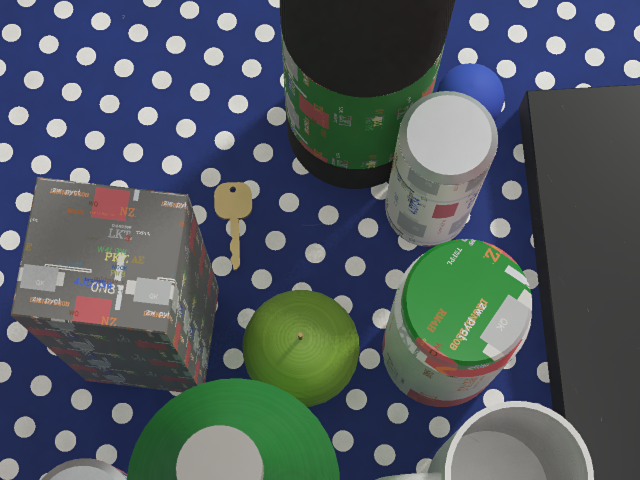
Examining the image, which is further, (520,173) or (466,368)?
(520,173)

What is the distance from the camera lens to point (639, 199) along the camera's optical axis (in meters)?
0.75

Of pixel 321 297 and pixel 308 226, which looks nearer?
pixel 321 297

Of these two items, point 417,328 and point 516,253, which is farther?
point 516,253

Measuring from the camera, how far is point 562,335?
28.51 inches

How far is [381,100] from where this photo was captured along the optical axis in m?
0.64

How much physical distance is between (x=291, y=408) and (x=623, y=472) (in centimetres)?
28.3

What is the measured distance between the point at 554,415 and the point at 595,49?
286mm

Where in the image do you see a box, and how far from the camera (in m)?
(118,284), 0.562 m

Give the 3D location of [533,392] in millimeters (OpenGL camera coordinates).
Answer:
(130, -93, -747)

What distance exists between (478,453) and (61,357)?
253mm

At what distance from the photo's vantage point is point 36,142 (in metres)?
0.79

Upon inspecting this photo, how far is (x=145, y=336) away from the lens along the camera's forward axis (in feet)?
1.87

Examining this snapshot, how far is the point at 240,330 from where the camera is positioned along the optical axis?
75.6 cm

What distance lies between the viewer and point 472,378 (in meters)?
0.63

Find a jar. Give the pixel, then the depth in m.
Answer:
(456, 322), 0.615 m

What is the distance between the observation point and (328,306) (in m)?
0.70

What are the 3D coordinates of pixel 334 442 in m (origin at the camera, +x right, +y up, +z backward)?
(0.009, -0.122, -0.738)

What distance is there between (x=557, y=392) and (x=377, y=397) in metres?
0.11
